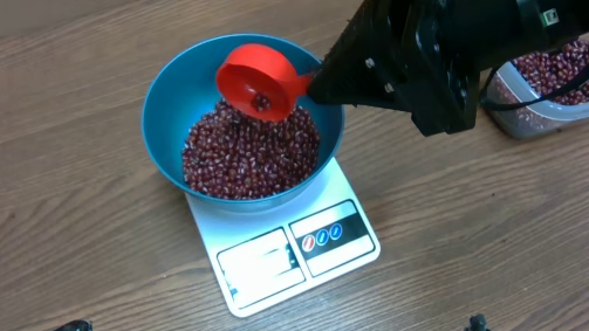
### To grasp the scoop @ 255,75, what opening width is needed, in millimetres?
About 58 millimetres across.

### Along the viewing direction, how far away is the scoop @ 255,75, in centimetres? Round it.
Looks like 28 centimetres.

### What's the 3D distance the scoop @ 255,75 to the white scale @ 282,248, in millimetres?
I get 156 millimetres.

